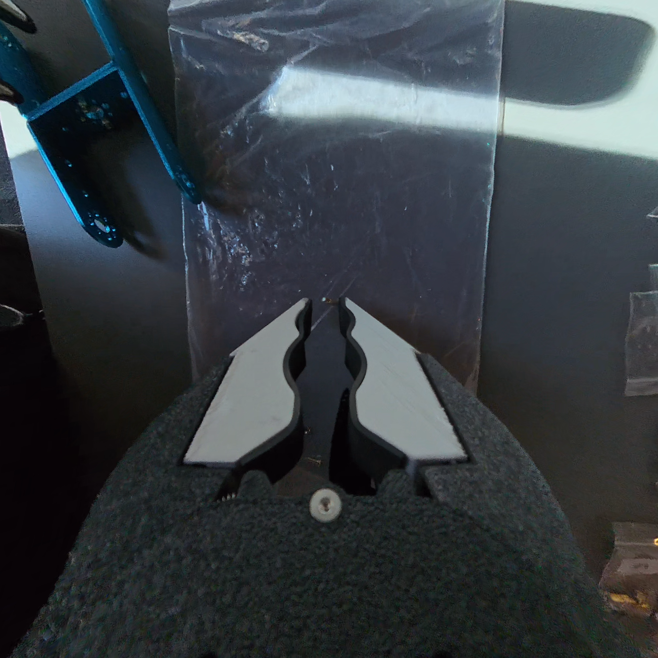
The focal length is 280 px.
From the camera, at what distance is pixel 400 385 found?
83 mm

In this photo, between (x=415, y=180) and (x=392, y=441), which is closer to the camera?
(x=392, y=441)

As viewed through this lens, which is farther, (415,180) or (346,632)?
(415,180)

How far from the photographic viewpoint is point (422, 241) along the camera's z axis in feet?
0.52

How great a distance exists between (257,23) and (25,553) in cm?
31.9

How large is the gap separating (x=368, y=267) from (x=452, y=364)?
0.254ft

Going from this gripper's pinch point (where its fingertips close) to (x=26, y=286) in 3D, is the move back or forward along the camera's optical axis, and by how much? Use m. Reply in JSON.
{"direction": "forward", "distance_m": 0.036}

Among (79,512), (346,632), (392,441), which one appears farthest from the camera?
(79,512)

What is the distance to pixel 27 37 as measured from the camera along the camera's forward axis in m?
0.15

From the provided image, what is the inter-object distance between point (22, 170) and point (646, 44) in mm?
349

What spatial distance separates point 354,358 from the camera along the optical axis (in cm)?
10.2

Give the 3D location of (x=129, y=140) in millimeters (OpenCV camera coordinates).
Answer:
(-115, -108, 158)

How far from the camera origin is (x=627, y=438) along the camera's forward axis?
0.548 feet

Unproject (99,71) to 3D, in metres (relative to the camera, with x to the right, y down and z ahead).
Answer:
(-0.109, -0.122, 0.131)

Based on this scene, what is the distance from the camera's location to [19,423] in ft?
0.53

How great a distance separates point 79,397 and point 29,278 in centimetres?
9.2

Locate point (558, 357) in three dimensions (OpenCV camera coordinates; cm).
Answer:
(13.6, 1.7, 16.3)

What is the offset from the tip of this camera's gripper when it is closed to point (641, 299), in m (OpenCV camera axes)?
(0.178, -0.002, 0.005)

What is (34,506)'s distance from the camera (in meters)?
0.16

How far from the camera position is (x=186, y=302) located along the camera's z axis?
0.17 metres

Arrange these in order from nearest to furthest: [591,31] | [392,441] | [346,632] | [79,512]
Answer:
[346,632] → [392,441] → [591,31] → [79,512]

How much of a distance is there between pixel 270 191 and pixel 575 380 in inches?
8.33

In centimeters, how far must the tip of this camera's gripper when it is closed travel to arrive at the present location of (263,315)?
4.2

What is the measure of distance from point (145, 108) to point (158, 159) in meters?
0.03

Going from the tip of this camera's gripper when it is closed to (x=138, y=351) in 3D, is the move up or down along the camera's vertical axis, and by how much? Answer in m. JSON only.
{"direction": "down", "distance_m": 0.029}

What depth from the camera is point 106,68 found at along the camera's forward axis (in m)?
0.13

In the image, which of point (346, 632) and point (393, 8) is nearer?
point (346, 632)
